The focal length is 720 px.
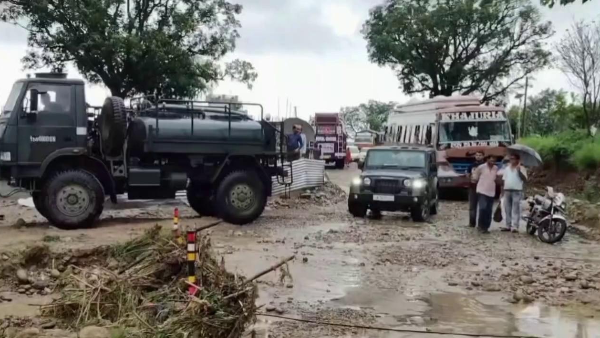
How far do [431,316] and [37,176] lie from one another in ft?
26.2

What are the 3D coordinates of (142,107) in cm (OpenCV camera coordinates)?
(-312, -123, 1436)

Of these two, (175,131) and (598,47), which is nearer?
(175,131)

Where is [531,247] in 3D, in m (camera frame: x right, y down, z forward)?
(4.05, 1.38, 12.68)

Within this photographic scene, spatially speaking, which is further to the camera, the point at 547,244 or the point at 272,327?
the point at 547,244

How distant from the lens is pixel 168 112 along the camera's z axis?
14.0 m

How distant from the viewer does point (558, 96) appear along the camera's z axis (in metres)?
43.4

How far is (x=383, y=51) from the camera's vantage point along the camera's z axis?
4119 cm

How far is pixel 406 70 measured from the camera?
42437 millimetres

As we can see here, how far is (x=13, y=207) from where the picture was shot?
55.0ft

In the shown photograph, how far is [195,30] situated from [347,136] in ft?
63.1

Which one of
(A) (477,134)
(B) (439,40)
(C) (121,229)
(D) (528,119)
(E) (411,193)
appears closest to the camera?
(C) (121,229)

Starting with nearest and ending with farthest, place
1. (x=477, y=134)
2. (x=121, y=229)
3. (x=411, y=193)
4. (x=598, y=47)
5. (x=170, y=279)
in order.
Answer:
(x=170, y=279) → (x=121, y=229) → (x=411, y=193) → (x=477, y=134) → (x=598, y=47)

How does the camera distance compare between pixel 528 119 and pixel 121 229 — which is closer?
pixel 121 229

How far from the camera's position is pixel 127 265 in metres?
7.76

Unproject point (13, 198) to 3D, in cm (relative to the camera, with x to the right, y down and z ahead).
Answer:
(-730, 75, 1841)

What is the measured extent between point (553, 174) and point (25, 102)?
727 inches

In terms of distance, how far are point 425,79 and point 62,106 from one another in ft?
106

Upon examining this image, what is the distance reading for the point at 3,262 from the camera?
30.1 ft

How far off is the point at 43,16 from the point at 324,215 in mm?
12641

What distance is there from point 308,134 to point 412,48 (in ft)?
70.9

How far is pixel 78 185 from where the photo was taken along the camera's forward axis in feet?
42.5

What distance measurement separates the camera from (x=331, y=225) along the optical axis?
1491 centimetres
